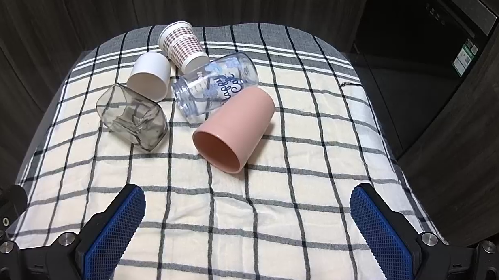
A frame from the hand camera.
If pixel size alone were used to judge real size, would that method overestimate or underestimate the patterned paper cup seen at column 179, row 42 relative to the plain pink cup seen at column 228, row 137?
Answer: Underestimate.
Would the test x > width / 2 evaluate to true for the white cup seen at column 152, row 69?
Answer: No.
